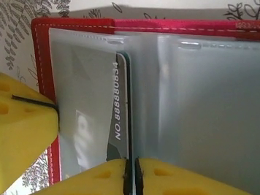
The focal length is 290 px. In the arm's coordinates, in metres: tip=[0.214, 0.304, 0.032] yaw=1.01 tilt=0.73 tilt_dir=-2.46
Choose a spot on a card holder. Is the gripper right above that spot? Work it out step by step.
Card holder: at (42, 55)
Going straight down, the gripper lands at: (157, 153)
Offset right in the image ≈ -0.066 m
Offset up in the image ≈ 0.030 m
Image right, in the arm's axes = (cos(yaw), sin(yaw)) = (cos(1.01), sin(1.01)) = (0.532, 0.847)
Image up, in the arm's axes = (-sin(yaw), cos(yaw)) = (-0.847, 0.532)
Move = offset right * image right + offset up * image up = -0.066 * (0.532, 0.847) + 0.030 * (-0.847, 0.532) = (-0.061, -0.040) m
Goal = tip + move = (0.214, 0.304) + (-0.061, -0.040) = (0.153, 0.264) m
Length of the move = sqrt((-0.061)^2 + (-0.040)^2) = 0.073 m
Lined up (within 0.02 m)? 0.073 >= 0.02, so no
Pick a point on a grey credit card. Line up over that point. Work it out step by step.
Grey credit card: at (116, 107)
Going straight down, the gripper lands at: (157, 153)
Offset right in the image ≈ -0.015 m
Offset up in the image ≈ 0.015 m
Image right, in the arm's axes = (cos(yaw), sin(yaw)) = (cos(1.01), sin(1.01)) = (0.532, 0.847)
Image up, in the arm's axes = (-sin(yaw), cos(yaw)) = (-0.847, 0.532)
Move = offset right * image right + offset up * image up = -0.015 * (0.532, 0.847) + 0.015 * (-0.847, 0.532) = (-0.021, -0.005) m
Goal = tip + move = (0.214, 0.304) + (-0.021, -0.005) = (0.193, 0.299) m
Length of the move = sqrt((-0.021)^2 + (-0.005)^2) = 0.022 m
Lined up already (within 0.02 m)? 0.022 >= 0.02, so no
